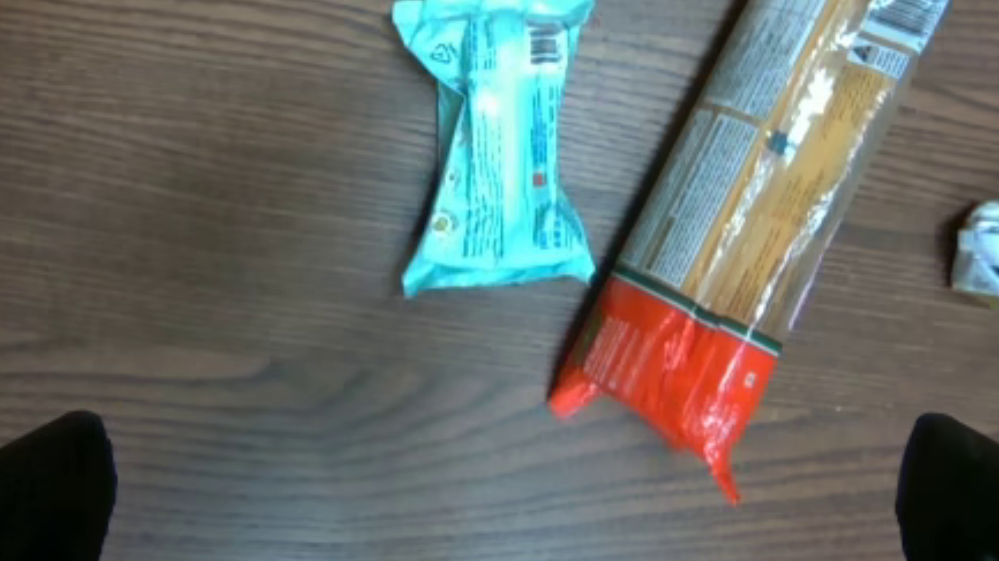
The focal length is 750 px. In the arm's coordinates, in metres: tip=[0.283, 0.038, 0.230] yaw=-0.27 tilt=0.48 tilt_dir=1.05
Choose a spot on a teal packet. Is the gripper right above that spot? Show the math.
Teal packet: pixel (487, 38)
Spot straight below the gripper: (424, 276)
Gap right in the image ≈ 0.024 m
Gap up in the image ≈ 0.097 m
Image right, in the arm's axes = (cos(yaw), sin(yaw)) = (cos(-0.27), sin(-0.27)) = (0.964, -0.267)
Image up, in the arm's axes = (-sin(yaw), cos(yaw)) = (0.267, 0.964)
Move = gap right * image right + gap up * image up = 0.024 * (0.964, -0.267) + 0.097 * (0.267, 0.964) = (0.049, 0.087) m
New position = tip + move = (0.283, 0.038) + (0.049, 0.087) = (0.332, 0.125) m
Distance to move = sqrt(0.049^2 + 0.087^2) = 0.100 m
Lined up (within 0.02 m)? 0.100 >= 0.02, so no
